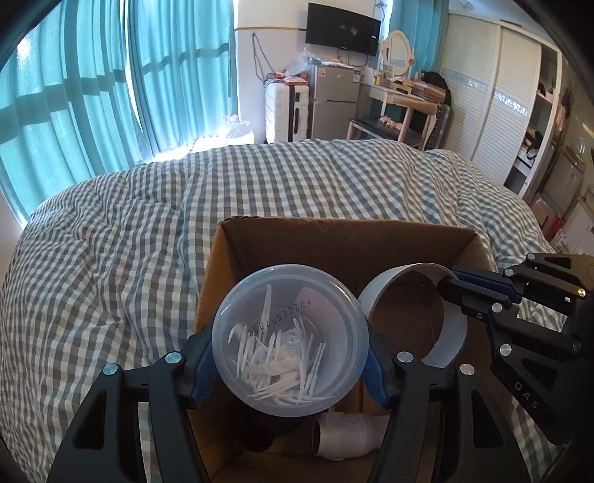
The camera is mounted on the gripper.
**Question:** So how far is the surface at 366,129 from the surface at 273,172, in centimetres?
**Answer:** Approximately 133.3 centimetres.

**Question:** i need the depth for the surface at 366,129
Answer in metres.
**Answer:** Estimated at 1.337 metres.

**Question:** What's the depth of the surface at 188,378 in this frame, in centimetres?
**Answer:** About 6.6 centimetres.

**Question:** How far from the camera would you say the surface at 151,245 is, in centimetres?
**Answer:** The surface at 151,245 sits about 27.4 centimetres away.

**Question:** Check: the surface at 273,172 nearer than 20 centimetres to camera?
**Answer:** No.

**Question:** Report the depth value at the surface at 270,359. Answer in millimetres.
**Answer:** That's 81 millimetres.

